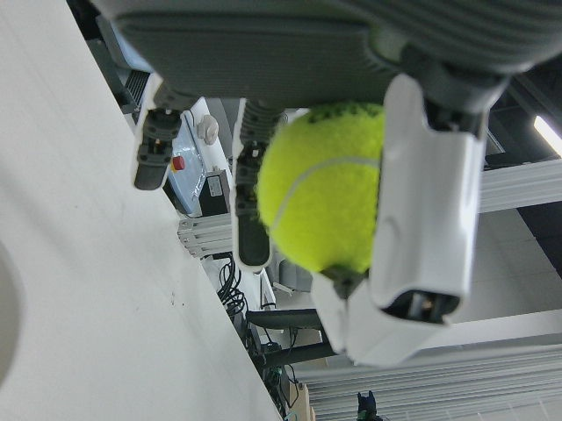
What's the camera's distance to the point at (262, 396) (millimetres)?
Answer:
1066
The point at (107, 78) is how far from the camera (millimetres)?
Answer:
547
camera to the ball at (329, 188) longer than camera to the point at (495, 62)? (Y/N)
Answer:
Y
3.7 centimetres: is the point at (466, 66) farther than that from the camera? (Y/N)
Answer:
Y
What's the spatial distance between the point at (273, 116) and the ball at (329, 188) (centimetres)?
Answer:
6.9
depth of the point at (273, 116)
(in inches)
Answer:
6.6
